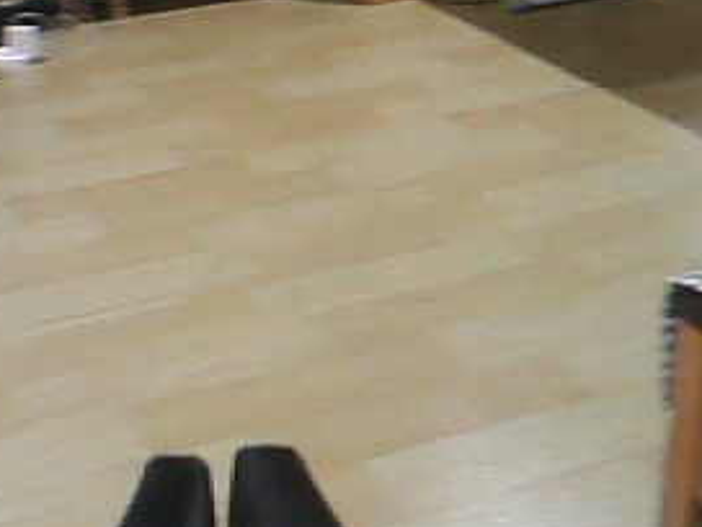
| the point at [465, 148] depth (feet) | 8.6 |
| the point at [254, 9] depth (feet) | 11.6 |
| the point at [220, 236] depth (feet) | 7.4 |
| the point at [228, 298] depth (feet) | 6.8 |
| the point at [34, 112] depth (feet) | 9.2 |
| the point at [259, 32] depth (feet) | 10.9 |
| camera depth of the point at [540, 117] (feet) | 9.1 |
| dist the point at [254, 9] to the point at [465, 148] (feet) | 3.7 |
